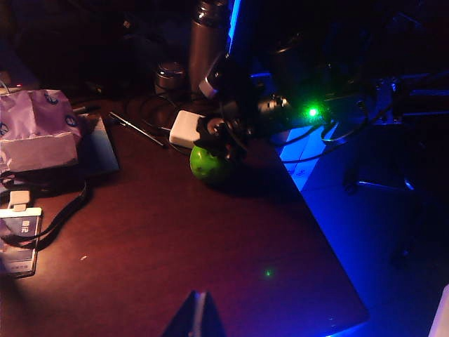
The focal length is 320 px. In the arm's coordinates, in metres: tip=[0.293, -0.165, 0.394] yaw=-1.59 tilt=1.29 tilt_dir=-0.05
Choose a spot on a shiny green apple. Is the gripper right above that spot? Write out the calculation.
Shiny green apple: at (208, 166)
Where the gripper would land: below the image
Error right in the image ≈ -0.002 m
Error up in the image ≈ 0.339 m
Image right, in the arm's axes = (cos(yaw), sin(yaw)) = (cos(-1.59), sin(-1.59)) = (-0.019, -1.000)
Image up, in the arm's axes = (-sin(yaw), cos(yaw)) = (1.000, -0.019)
Move = error right × image right + error up × image up = -0.002 × (-0.019, -1.000) + 0.339 × (1.000, -0.019) = (0.339, -0.004) m
New position = tip + move = (0.293, -0.165) + (0.339, -0.004) = (0.632, -0.169) m
Length of the move = √(0.339² + (-0.004)²) = 0.339 m
Lined up (within 0.02 m)? 0.339 ≥ 0.02, so no
